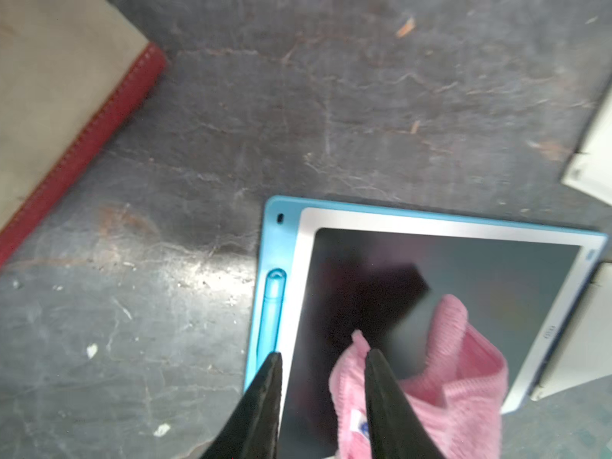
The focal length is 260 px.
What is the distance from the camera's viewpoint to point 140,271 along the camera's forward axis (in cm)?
11.1

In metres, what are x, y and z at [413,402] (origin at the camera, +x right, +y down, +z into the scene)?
(0.050, 0.075, 0.118)

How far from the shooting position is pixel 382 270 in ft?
0.475

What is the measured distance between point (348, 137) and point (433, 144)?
47 mm

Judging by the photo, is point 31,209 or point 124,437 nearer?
point 31,209

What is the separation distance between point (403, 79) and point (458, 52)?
3.0cm

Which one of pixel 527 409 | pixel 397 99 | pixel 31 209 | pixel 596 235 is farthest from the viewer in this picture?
pixel 527 409

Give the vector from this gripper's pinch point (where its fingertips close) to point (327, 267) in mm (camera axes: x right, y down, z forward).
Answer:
(6, -30, 39)

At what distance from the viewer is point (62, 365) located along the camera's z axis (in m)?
0.116

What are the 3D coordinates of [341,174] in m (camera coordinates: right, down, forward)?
(0.017, -0.024, 0.119)

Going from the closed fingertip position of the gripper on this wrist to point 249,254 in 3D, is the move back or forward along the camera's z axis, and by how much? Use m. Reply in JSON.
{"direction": "forward", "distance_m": 0.025}

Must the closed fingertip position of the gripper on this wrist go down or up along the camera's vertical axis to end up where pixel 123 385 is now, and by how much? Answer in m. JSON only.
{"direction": "down", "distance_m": 0.020}

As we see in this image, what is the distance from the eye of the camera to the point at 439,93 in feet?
0.385

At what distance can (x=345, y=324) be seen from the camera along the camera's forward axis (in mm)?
151

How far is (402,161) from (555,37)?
101 mm

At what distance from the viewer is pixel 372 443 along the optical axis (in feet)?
0.263

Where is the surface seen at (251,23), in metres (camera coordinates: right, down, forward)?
(-0.019, -0.068, 0.090)

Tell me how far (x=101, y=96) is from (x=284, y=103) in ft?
0.190

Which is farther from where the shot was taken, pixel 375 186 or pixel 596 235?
pixel 596 235

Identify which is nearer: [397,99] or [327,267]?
[397,99]

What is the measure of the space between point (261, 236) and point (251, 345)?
0.057 meters

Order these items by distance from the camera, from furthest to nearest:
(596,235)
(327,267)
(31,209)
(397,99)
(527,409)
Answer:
(527,409) > (596,235) > (327,267) > (397,99) > (31,209)

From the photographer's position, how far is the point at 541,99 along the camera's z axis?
0.134m

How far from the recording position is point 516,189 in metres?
0.152

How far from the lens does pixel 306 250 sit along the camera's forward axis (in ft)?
0.420

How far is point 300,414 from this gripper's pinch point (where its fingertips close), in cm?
9.6

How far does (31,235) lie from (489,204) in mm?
217
